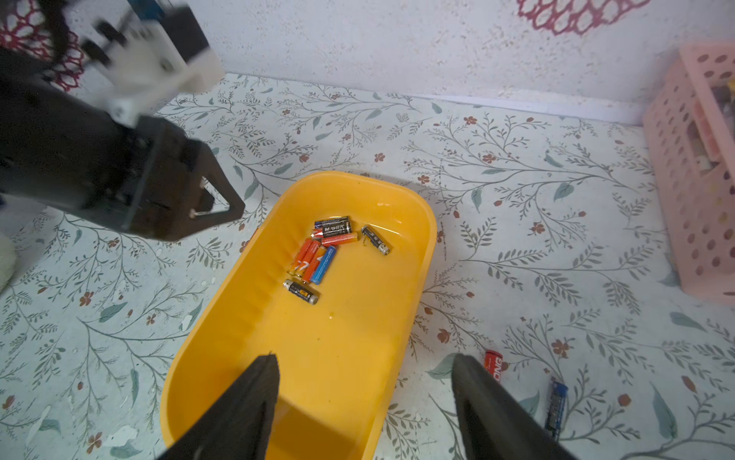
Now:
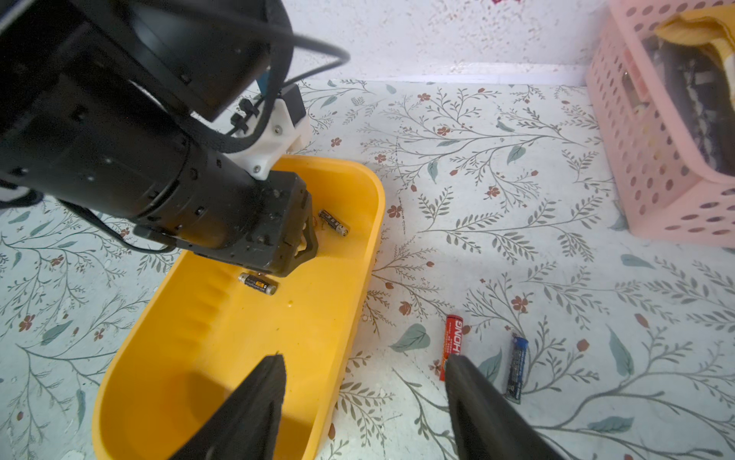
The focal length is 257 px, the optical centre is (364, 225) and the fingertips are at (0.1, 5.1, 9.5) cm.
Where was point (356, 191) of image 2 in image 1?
[403, 214]
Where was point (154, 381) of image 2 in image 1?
[207, 372]
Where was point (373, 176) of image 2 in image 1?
[423, 202]
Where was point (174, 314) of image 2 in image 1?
[228, 314]
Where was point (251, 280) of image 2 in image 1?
[295, 287]
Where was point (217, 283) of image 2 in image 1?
[264, 286]
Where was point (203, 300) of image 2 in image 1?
[251, 301]
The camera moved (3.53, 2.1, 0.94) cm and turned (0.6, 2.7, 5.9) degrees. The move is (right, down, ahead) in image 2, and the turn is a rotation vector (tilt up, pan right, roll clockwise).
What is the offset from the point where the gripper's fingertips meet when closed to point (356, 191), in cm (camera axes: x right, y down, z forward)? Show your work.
Match in image 1: (403, 214)
Lens distortion: small
Corrected for the turn = (403, 214) rotated by (-0.6, -2.7, -5.9) degrees = (390, 213)
Parallax in x = 390 − 356 = 34 px
Pixels from centre = 390 − 364 = 26 px
Depth = (focal length × move right − pixels from centre × move ahead) ÷ parallax = (257 × 3.53 − 26 × 0.94) ÷ 34 = (907.21 − 24.44) ÷ 34 = 882.77 ÷ 34 = 26.0 cm
Right of the camera ≈ -0.8 cm
Down from the camera ≈ -3.2 cm
From the fingertips = (right, down, depth) − fingertips = (-0.8, -3.2, 26.0) − (0.1, 5.1, 9.5) = (-0.9, -8.3, 16.5) cm
Between the fingers? no
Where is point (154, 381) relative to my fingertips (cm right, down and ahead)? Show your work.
Match in image 1: (207, 372)
Lens distortion: small
Corrected for the turn = (207, 372) rotated by (-0.6, -2.7, -5.9) degrees = (206, 397)
Parallax in x = 206 − 154 = 52 px
Pixels from centre = 206 − 364 = -158 px
Depth = (focal length × move right − pixels from centre × move ahead) ÷ parallax = (257 × 3.53 − (-158) × 0.94) ÷ 52 = (907.21 − (-148.52)) ÷ 52 = 1055.73 ÷ 52 = 20.3 cm
Right of the camera ≈ -16.6 cm
Down from the camera ≈ 11.5 cm
From the fingertips = (right, down, depth) − fingertips = (-16.6, 11.5, 20.3) − (0.1, 5.1, 9.5) = (-16.7, 6.4, 10.8) cm
Between the fingers? no
